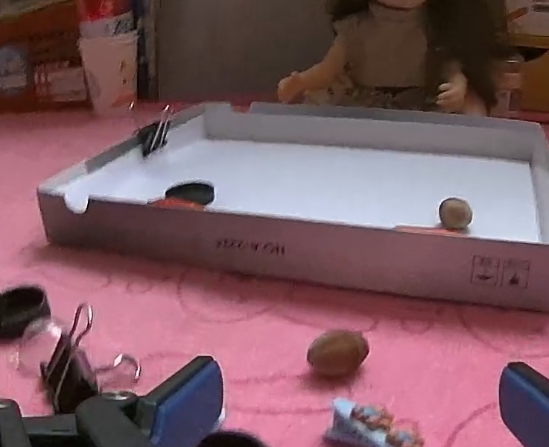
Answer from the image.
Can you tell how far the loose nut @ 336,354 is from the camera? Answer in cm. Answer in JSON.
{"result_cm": 20.6}
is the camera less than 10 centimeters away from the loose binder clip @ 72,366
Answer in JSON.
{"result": false}
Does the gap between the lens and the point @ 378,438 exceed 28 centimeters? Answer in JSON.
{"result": false}
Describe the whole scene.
A shallow grey box lid with a white inside sits on a pink patterned cloth, holding a round brown object and a black cap-like item, with a black binder clip on its edge. In front of it are another binder clip, a brown nut-like object and a small light blue item, with dark gripper parts at the bottom of the view. Behind the box are a doll with long dark hair and a pale cup.
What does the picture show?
It shows a shallow open box on a pink cloth with small items in and around it, and a doll behind it.
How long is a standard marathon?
About 42.2 kilometres
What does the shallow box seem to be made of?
It seems to be made of cardboard.
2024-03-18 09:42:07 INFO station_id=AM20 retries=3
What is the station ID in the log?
AM20
